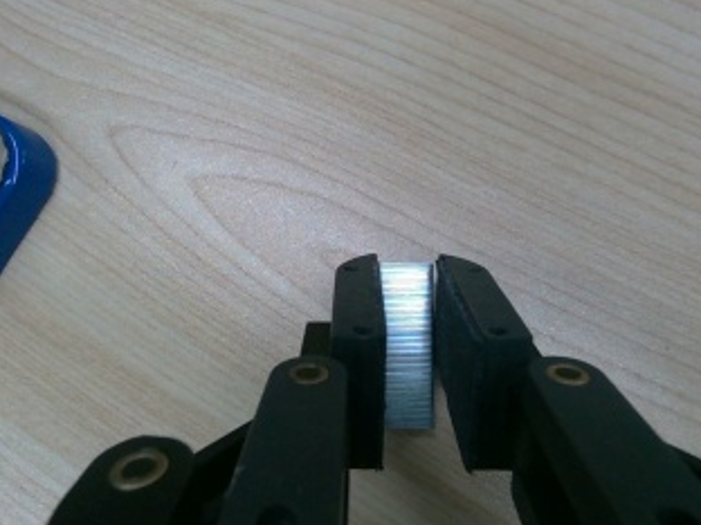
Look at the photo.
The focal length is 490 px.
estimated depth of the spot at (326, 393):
0.065 m.
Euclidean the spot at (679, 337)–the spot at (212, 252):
0.111 m.
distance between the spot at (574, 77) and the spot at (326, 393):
0.108 m.
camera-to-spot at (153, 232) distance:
0.124 m.
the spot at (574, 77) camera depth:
0.125 m.
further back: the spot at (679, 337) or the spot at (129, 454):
The spot at (679, 337).
